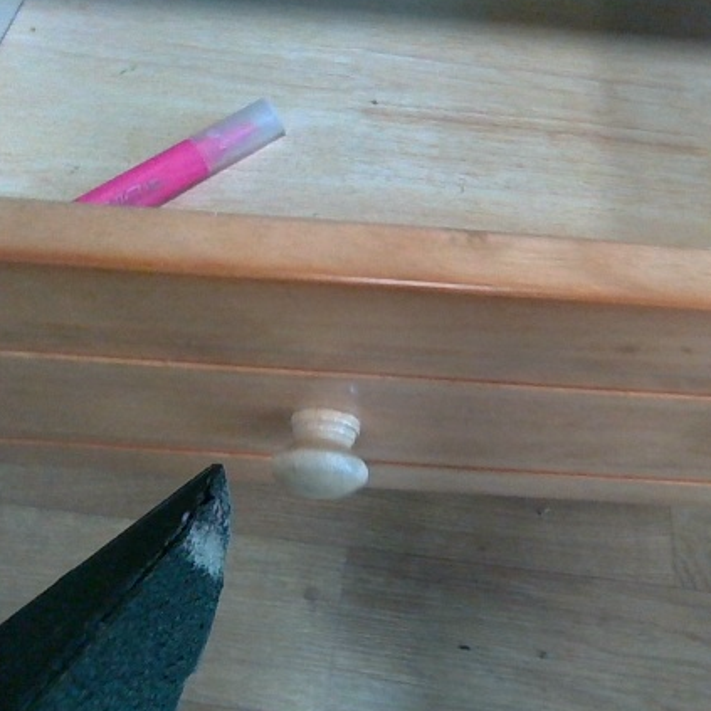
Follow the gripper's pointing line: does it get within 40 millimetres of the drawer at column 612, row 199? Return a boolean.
False
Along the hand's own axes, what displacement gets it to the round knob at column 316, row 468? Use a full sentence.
In the end effector's frame, the offset from the fingertips to the round knob at column 316, row 468 is 37 millimetres left, 38 millimetres down and 46 millimetres forward.
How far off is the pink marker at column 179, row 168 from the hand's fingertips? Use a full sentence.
The pink marker at column 179, row 168 lies roughly 196 millimetres from the fingertips.
